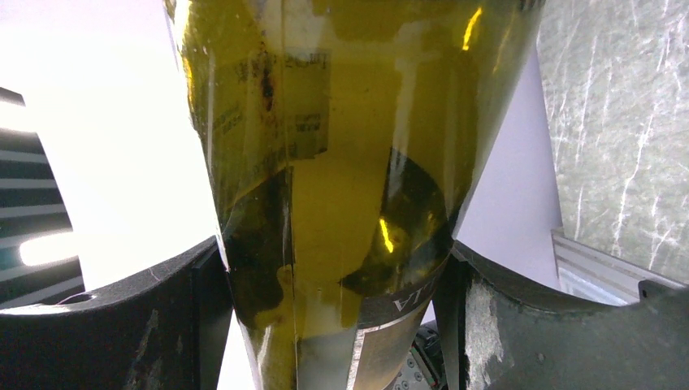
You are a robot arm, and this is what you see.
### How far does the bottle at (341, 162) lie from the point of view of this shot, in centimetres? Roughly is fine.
I'd estimate 8 cm.

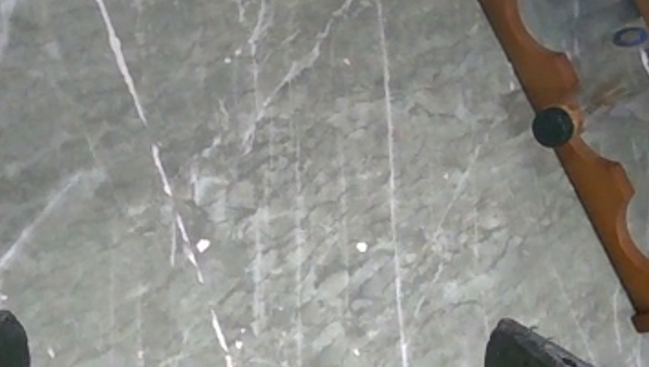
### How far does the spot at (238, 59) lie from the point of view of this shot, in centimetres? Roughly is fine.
I'd estimate 50 cm.

